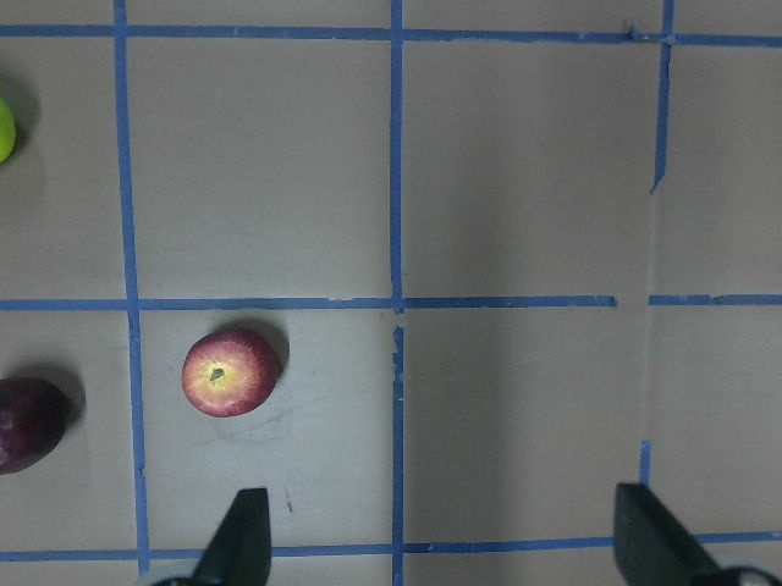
Compared with the jaws, the maroon apple at (33,408) is off to the left.
Horizontally, the red apple at (232,365) is offset from the gripper to the left.
In the gripper's forward direction, the gap from the tips to the maroon apple at (33,408) measures thirty centimetres.
